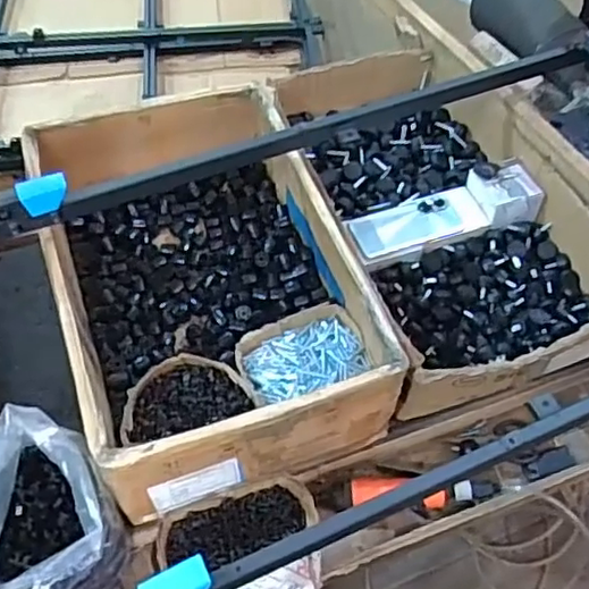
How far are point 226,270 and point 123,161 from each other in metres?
0.218

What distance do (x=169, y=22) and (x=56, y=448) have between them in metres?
1.918

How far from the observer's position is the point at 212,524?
82.2 cm

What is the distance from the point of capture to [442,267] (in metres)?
1.002

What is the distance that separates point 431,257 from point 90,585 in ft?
1.989

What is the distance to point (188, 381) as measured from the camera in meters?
0.866

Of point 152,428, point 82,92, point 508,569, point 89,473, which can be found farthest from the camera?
point 82,92

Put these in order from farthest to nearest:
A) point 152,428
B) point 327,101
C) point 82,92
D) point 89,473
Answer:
point 82,92 > point 327,101 > point 152,428 > point 89,473

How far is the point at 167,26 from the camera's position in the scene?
2289mm

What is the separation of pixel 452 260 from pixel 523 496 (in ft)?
1.106

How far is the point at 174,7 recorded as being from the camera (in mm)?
2389

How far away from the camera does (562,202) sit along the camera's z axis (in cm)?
99.8

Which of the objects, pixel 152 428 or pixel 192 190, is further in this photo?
pixel 192 190

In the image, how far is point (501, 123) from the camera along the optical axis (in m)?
1.076

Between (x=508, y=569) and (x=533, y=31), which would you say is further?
(x=508, y=569)

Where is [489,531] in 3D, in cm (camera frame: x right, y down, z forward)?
(42.5, 51.6, 151.2)

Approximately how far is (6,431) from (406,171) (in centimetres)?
71.9

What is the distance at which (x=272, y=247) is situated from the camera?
101.9 centimetres

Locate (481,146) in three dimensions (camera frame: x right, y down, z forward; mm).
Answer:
(305, -240, 1132)

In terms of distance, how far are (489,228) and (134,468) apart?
1.994 feet

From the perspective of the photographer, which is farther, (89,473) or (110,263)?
(110,263)

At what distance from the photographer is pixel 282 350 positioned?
89.9 cm

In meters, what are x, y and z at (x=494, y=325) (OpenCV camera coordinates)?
(0.278, 0.043, 0.966)
